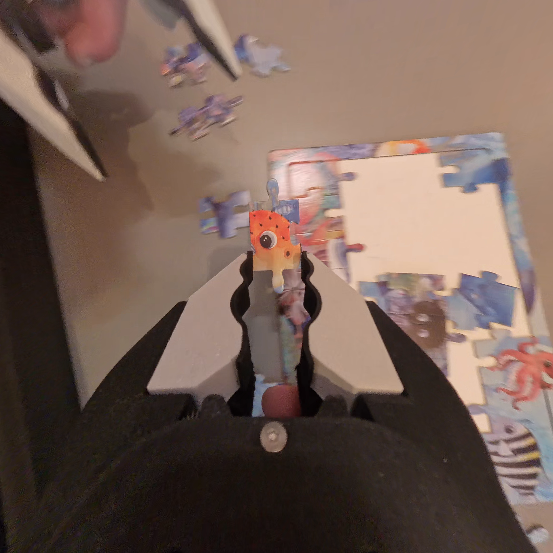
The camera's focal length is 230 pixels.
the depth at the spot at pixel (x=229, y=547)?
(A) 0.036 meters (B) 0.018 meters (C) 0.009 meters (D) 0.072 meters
A
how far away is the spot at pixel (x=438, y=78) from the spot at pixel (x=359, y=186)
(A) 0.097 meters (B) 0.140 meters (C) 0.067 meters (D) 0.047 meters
B
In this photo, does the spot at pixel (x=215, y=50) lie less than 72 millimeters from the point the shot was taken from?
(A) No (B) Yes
A
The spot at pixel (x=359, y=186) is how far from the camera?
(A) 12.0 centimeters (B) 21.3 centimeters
B
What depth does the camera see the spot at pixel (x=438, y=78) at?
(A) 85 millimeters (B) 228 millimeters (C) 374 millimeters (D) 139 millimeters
B
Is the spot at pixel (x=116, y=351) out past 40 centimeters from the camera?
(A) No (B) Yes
A
